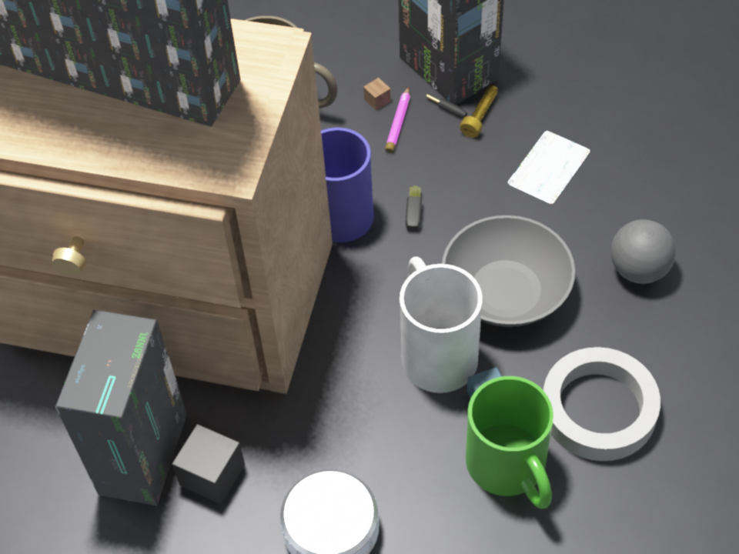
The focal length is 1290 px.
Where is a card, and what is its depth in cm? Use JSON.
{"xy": [549, 167], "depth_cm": 136.5}
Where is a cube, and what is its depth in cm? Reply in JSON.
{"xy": [208, 464], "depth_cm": 113.1}
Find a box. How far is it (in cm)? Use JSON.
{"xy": [123, 406], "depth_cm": 102.8}
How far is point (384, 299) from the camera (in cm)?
127.7
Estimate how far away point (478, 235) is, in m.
1.285
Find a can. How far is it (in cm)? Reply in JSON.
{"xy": [329, 515], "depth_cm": 111.0}
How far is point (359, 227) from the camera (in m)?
1.308
